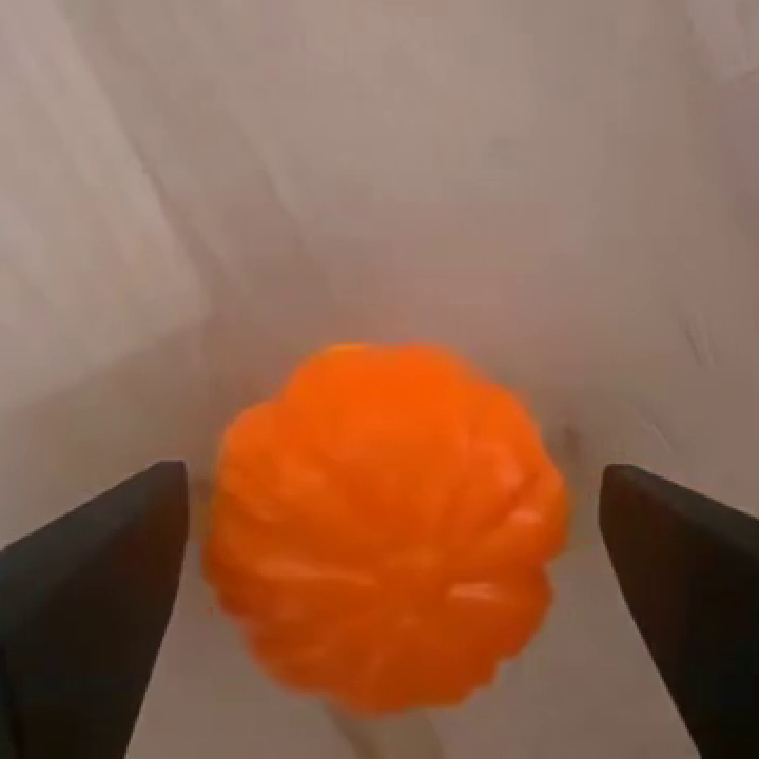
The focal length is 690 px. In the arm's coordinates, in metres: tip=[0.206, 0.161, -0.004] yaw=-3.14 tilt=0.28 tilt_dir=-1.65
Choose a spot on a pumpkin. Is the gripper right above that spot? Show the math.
Pumpkin: pixel (393, 498)
Spot straight below the gripper: (410, 493)
Gap right in the image: about -0.005 m
Gap up in the image: about 0.006 m
Image right, in the arm's axes = (cos(yaw), sin(yaw)) = (cos(-3.14), sin(-3.14)) = (-1.000, -0.002)
Image up, in the arm's axes = (-sin(yaw), cos(yaw)) = (0.002, -1.000)
Move = gap right * image right + gap up * image up = -0.005 * (-1.000, -0.002) + 0.006 * (0.002, -1.000) = (0.005, -0.006) m
Target = tip + move = (0.206, 0.161) + (0.005, -0.006) = (0.211, 0.155) m
Length of the move = sqrt(0.005^2 + (-0.006)^2) = 0.008 m
Lined up (within 0.02 m)? 0.008 < 0.02, so yes
